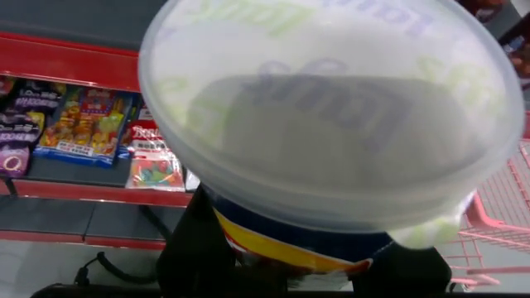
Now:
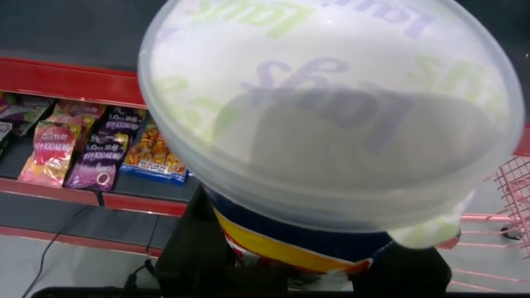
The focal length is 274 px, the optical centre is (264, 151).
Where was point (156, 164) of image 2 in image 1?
[78, 145]
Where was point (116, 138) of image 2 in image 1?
[29, 117]
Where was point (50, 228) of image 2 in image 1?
out of view
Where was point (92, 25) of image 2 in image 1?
out of view
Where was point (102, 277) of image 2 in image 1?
[30, 272]
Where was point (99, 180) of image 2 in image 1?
[7, 166]
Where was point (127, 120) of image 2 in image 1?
[44, 96]
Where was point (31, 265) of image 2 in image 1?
out of view
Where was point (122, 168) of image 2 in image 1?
[37, 151]
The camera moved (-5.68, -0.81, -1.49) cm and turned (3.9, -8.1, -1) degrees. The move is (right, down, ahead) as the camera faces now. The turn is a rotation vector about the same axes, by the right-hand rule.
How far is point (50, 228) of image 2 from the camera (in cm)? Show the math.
In image 1: out of view, so can't triangulate
Estimated depth: about 97.5 cm
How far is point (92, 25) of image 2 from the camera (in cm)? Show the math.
In image 1: out of view, so can't triangulate
Estimated depth: about 33.4 cm
